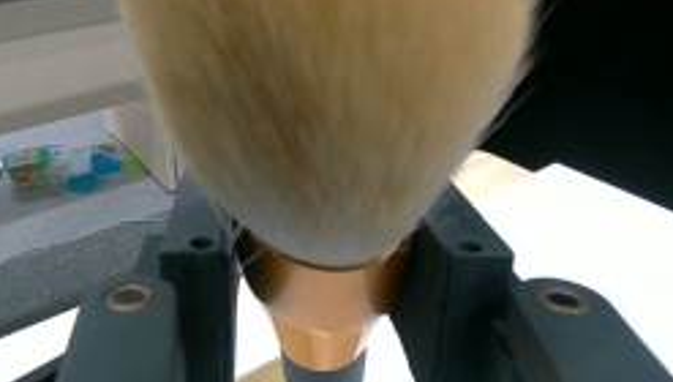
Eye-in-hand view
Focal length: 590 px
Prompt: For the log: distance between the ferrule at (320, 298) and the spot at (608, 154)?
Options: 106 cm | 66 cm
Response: 106 cm

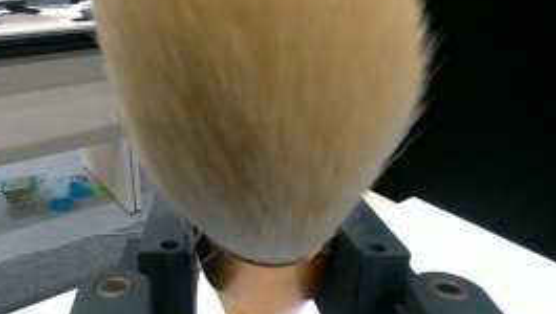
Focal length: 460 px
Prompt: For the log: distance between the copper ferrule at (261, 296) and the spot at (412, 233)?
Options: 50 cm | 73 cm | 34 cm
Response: 50 cm

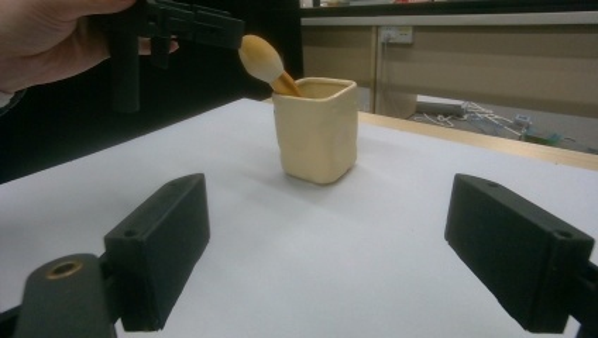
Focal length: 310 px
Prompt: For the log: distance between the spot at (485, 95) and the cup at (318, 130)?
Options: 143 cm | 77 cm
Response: 143 cm

